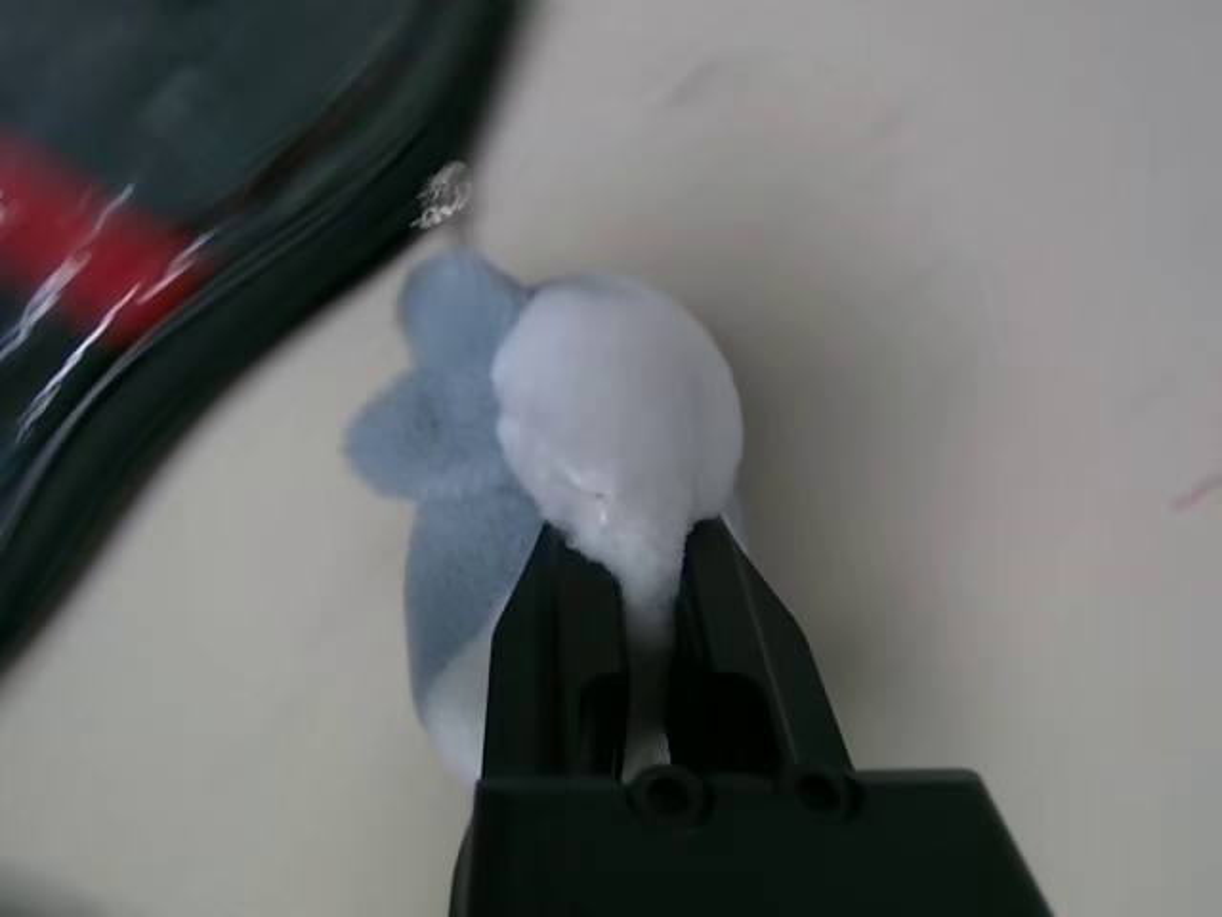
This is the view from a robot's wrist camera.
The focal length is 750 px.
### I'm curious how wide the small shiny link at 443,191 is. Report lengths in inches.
Looks like 0.4 inches.

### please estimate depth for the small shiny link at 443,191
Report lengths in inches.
About 7.2 inches.

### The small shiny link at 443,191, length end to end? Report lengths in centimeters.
Looks like 1.9 centimeters.

